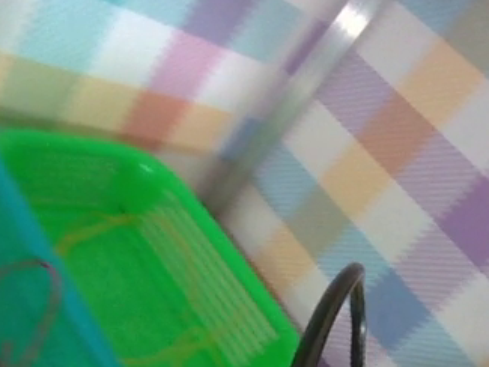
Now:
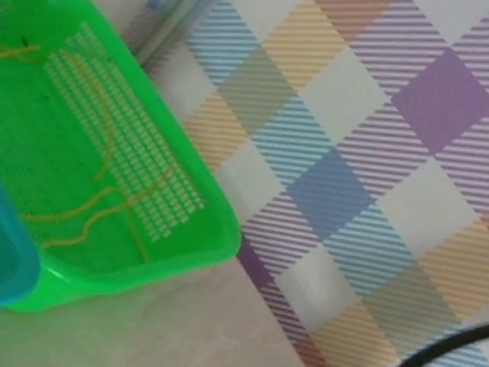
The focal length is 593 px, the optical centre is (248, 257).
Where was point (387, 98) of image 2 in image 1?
[432, 220]
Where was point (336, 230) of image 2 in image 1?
[400, 343]
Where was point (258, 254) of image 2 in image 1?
out of view
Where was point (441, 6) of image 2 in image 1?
[470, 140]
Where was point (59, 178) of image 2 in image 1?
[153, 321]
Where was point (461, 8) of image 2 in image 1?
[487, 140]
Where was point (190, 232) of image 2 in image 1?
[264, 360]
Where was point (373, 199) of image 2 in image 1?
[430, 311]
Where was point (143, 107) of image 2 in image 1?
[218, 256]
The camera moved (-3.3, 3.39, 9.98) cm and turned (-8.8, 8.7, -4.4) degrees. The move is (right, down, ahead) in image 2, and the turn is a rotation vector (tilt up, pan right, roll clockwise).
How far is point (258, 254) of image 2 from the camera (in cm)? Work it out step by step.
Same point in image 1: out of view, so can't triangulate
Depth by eye ~ 81.6 cm
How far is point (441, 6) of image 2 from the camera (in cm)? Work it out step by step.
Same point in image 1: (470, 140)
Lens distortion: small
With the camera's turn undone = (470, 140) rotated by (8.8, -8.7, 4.4) degrees = (390, 64)
Disparity in y = 64 - 6 = 58 px
Pixels from centre = 64 - 257 = -193 px
Depth = (focal length * move down - pixels from centre * move ahead) / disparity = (593 * 3.39 - (-193) * 9.98) / 58 = (2010.27 - (-1926.14)) / 58 = 3936.41 / 58 = 67.9 cm
